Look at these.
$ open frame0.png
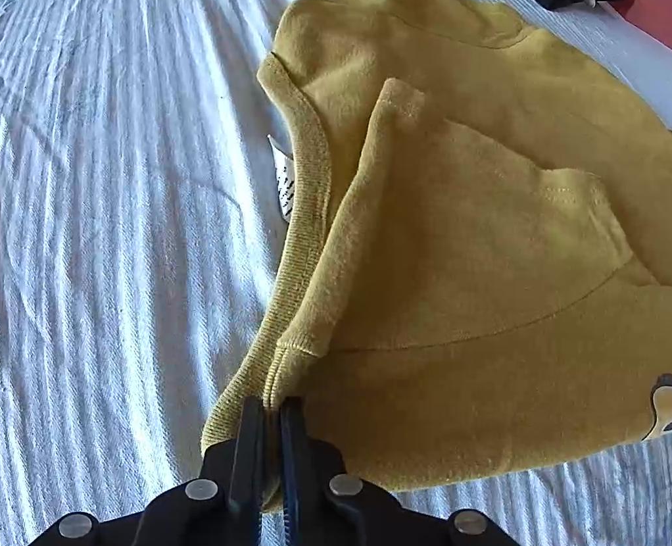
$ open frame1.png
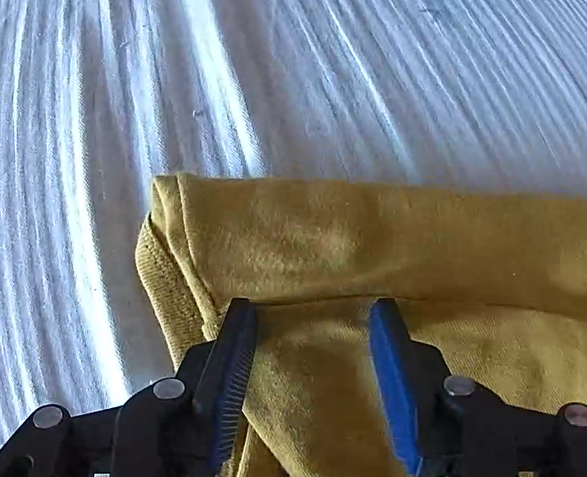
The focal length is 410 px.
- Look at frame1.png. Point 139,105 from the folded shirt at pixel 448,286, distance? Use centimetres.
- It's about 14 cm.
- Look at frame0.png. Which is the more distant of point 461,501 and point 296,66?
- Point 296,66 is more distant.
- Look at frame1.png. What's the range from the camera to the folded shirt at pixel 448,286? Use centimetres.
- About 13 cm from the camera.
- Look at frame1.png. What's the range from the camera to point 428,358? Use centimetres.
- Close to 9 cm.
